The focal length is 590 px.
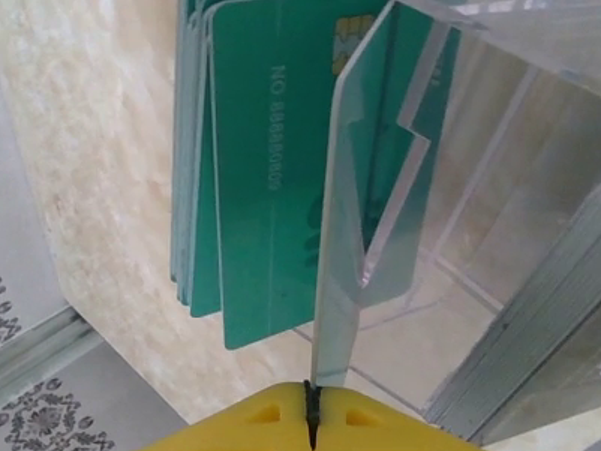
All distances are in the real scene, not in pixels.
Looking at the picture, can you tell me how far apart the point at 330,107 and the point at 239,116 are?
0.063 feet

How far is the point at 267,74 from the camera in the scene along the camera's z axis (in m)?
0.103

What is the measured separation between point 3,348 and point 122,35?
448mm

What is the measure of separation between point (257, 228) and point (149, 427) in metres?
0.515

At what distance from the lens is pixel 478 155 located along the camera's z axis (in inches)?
6.35

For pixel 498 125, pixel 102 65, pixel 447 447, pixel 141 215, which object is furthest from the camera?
pixel 141 215

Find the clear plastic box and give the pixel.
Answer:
[591,138]

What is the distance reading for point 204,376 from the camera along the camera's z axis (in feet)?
1.338

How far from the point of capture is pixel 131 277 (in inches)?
16.32

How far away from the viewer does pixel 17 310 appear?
0.591 metres

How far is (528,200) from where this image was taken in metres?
0.158

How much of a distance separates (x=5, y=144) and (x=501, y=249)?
43.3 centimetres

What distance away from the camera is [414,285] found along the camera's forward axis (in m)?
0.196

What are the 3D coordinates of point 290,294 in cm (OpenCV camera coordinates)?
(-0.2, 1.7, 14.4)

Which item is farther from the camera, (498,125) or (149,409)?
(149,409)

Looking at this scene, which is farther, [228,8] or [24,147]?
[24,147]

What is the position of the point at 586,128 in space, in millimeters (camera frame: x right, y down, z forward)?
(68, -23, 138)

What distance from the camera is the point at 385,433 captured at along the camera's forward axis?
76 mm
